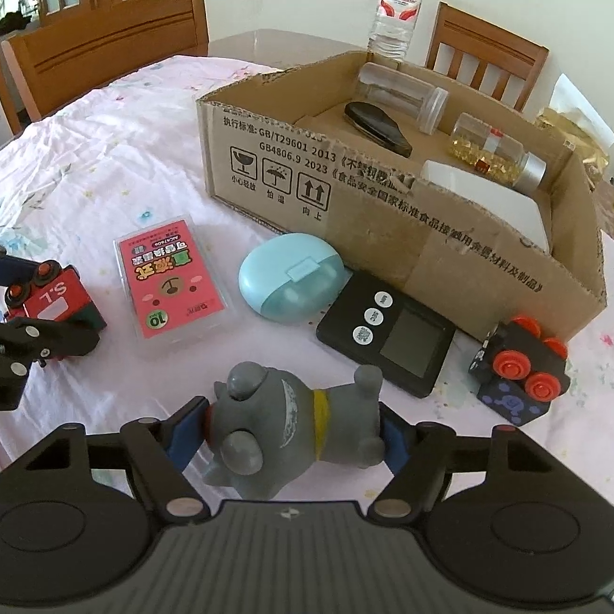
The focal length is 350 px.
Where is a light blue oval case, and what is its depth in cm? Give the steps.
Location: (289, 278)
Endpoints: (249, 305), (333, 248)
Size in pixels = √((333 − 249)² + (305 − 248)²) = 102 px
True size ≈ 5.6 cm
Depth = focal length × true size / size in pixels = 350 × 5.6 / 102 = 19.2 cm
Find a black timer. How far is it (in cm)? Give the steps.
Location: (376, 325)
Endpoints: (335, 301), (442, 364)
Size in pixels = √((442 − 335)² + (364 − 301)²) = 124 px
True size ≈ 6.7 cm
Depth = focal length × true size / size in pixels = 350 × 6.7 / 124 = 18.9 cm
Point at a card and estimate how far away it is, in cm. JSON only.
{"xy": [171, 286], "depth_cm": 18.4}
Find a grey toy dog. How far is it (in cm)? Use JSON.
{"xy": [268, 427], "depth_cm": 10.8}
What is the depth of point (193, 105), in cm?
31.1
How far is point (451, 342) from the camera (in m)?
0.18
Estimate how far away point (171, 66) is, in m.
0.39
